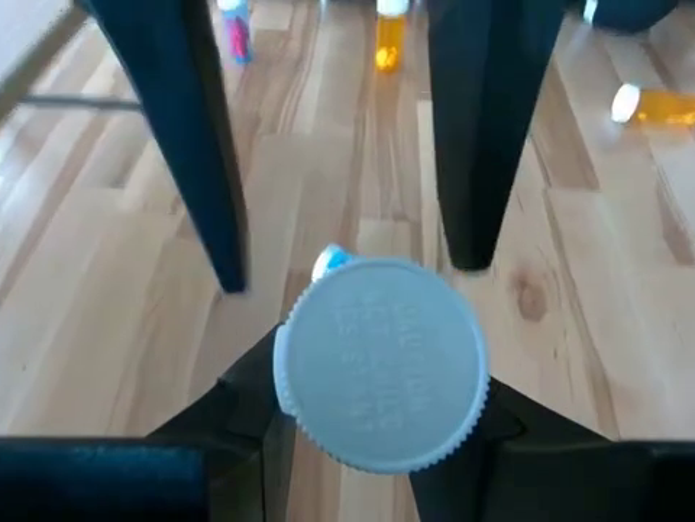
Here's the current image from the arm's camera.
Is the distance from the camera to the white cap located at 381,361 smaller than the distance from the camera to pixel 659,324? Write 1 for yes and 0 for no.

1

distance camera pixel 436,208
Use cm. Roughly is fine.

The depth is 35 centimeters.

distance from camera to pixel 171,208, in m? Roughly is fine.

About 0.34 meters from the camera.

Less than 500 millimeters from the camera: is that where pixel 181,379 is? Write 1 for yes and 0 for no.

1

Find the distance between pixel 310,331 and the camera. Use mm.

It's about 63 millimeters away.

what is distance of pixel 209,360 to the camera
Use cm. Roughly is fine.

Roughly 27 centimeters.

